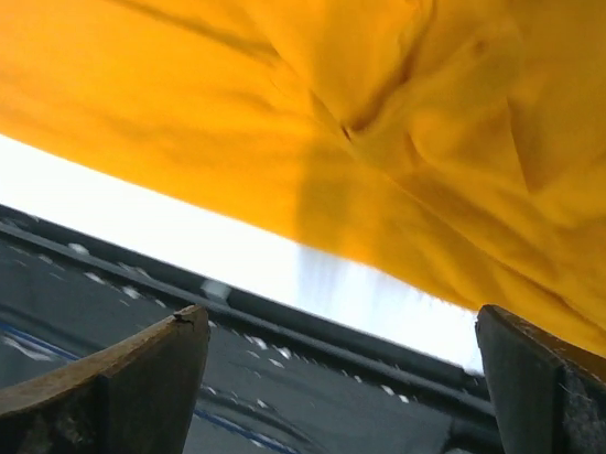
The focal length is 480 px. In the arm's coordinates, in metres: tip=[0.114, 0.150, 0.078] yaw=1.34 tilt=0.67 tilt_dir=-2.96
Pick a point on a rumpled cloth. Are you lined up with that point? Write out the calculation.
Rumpled cloth: pixel (490, 132)
Spot straight below the gripper: (388, 252)
Offset right in the picture ≈ 0.041 m
Offset up in the picture ≈ 0.052 m
Picture right, in the arm's axes = (cos(yaw), sin(yaw)) = (cos(1.34), sin(1.34)) = (0.229, 0.973)
Picture up, in the arm's axes = (-sin(yaw), cos(yaw)) = (-0.973, 0.229)
Move = offset right * picture right + offset up * picture up = 0.041 * (0.229, 0.973) + 0.052 * (-0.973, 0.229) = (-0.041, 0.052) m
Target = tip + move = (0.114, 0.150) + (-0.041, 0.052) = (0.073, 0.202) m
Length of the move = sqrt((-0.041)^2 + 0.052^2) = 0.066 m
Lined up (within 0.02 m)? 0.066 >= 0.02, so no
